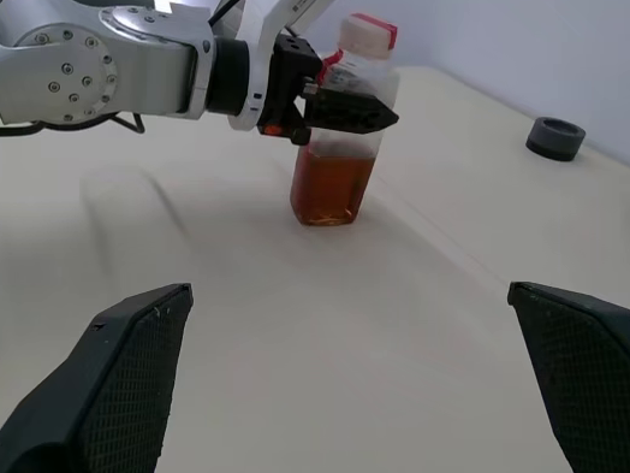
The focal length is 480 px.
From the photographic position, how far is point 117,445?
6.4cm

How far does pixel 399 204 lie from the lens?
0.476 meters

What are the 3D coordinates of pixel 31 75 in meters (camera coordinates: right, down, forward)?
(-0.155, -0.088, 0.255)

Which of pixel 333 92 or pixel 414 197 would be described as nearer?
pixel 333 92

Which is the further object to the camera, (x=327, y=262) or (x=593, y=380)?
(x=327, y=262)

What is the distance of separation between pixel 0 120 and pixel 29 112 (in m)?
0.017

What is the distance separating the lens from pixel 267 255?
0.374 m

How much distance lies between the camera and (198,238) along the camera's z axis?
376 millimetres

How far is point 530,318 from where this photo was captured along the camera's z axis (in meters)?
0.097

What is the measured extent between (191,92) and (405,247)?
0.715ft

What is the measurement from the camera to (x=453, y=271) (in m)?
0.397

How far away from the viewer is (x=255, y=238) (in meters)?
0.389

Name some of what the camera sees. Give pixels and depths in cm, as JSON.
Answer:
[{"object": "bottle", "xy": [338, 147], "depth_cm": 37.0}]

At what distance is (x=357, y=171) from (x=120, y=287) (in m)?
0.202

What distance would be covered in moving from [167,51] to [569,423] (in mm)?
285

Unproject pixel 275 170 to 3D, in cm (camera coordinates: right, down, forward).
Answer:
(-4.0, -6.7, 48.4)

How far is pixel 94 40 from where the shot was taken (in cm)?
26.2

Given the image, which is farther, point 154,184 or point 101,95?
point 154,184
